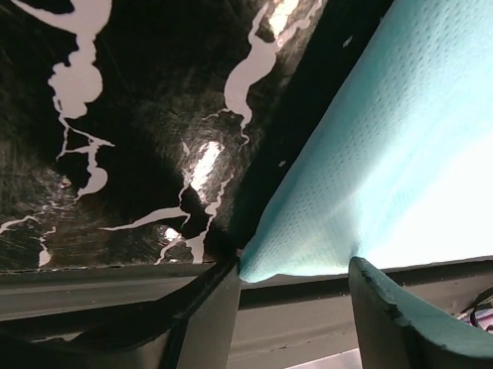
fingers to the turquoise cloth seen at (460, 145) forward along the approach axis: 1.7 cm
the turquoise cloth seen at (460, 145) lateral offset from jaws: 5.6 cm to the right
